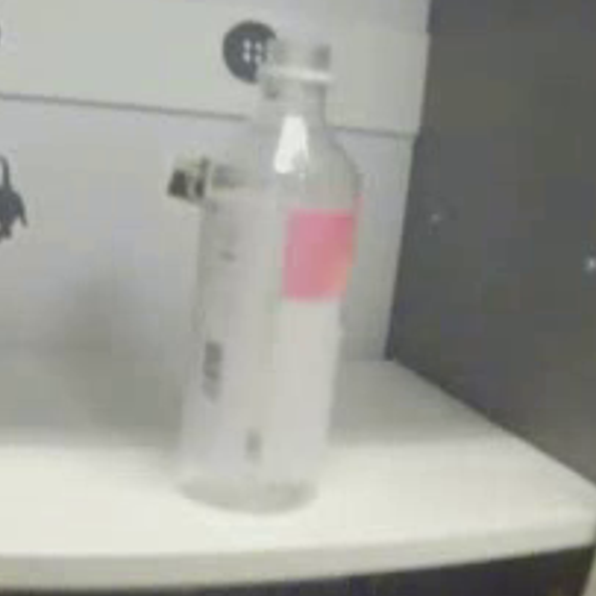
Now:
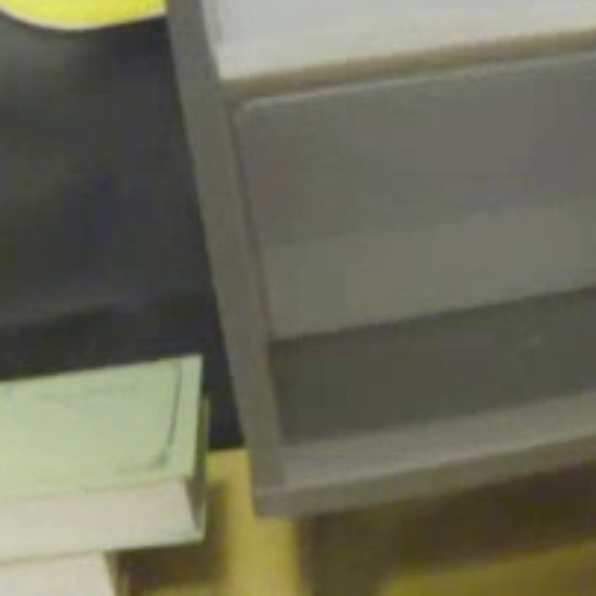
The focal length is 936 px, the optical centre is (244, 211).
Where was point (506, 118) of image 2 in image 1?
hidden
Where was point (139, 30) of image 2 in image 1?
out of view
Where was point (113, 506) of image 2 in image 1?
out of view
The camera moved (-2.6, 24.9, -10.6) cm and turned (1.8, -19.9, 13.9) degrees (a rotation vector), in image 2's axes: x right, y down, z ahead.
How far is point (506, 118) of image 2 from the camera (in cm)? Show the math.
Same point in image 1: hidden, so can't triangulate
Estimated depth: about 67.4 cm
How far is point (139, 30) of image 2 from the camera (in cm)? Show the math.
Same point in image 1: out of view, so can't triangulate
Estimated depth: about 86.8 cm
